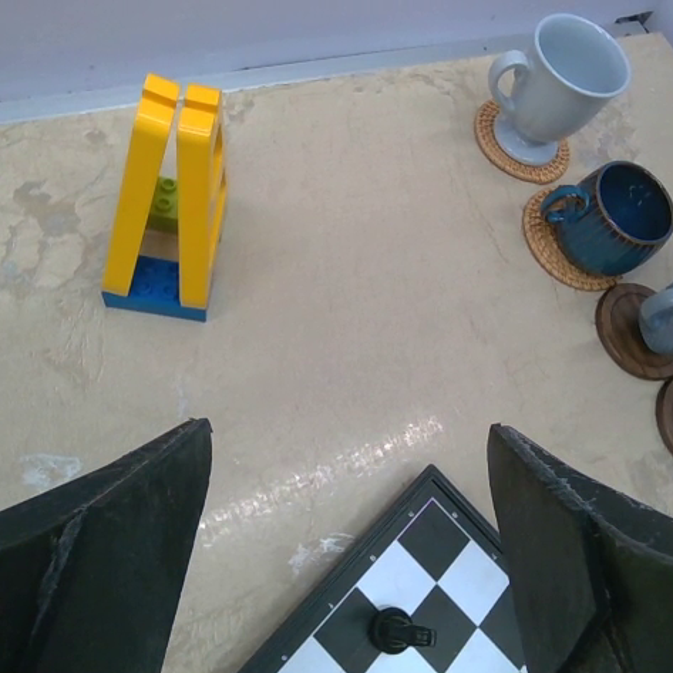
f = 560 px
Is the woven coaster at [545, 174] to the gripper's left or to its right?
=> Right
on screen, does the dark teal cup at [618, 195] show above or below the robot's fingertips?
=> Above
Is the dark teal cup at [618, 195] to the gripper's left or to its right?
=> Right
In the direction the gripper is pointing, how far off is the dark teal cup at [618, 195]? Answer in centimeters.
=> 33.1 centimeters
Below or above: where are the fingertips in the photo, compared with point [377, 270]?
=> Below
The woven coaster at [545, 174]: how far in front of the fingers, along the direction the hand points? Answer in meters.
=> 0.379 meters
